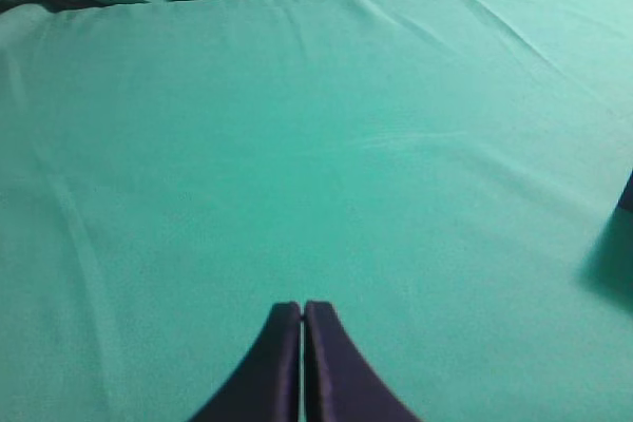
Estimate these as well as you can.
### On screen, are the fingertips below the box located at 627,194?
Yes.

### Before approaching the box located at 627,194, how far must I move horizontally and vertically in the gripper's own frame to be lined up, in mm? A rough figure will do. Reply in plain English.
The in-plane displacement from the gripper axis to the box located at 627,194 amounts to 201 millimetres to the right and 35 millimetres down.

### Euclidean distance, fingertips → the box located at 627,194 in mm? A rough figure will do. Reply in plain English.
The gap between the jaw tips and the box located at 627,194 is about 289 millimetres.

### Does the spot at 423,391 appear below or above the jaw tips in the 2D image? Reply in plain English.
The spot at 423,391 appears below the jaw tips in the 2D image.

